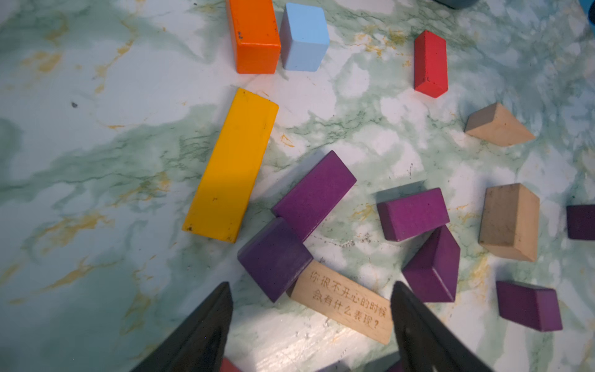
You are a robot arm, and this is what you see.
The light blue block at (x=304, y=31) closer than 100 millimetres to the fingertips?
no

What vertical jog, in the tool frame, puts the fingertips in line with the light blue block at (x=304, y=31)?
106 millimetres up

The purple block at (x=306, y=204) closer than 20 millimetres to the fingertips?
no

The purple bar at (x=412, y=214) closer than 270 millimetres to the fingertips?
yes

